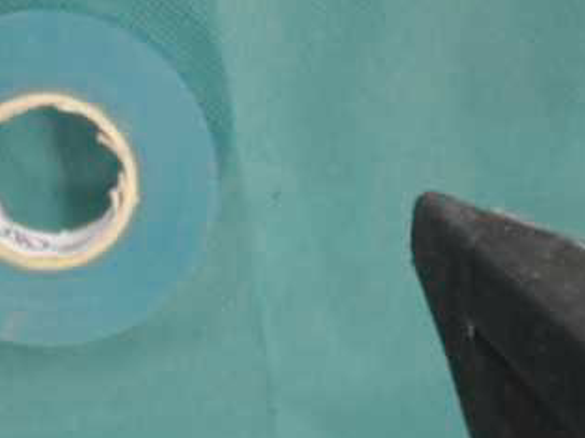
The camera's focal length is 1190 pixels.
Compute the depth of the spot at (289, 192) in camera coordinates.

Estimated at 10.5 inches.

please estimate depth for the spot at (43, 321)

Roughly 9.8 inches from the viewpoint.

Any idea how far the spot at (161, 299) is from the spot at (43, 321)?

1.0 inches or so.

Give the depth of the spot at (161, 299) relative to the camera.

Depth: 9.8 inches.

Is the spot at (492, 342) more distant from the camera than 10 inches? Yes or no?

no

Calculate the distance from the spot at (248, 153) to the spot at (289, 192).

I get 0.5 inches.

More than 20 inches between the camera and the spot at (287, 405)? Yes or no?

no

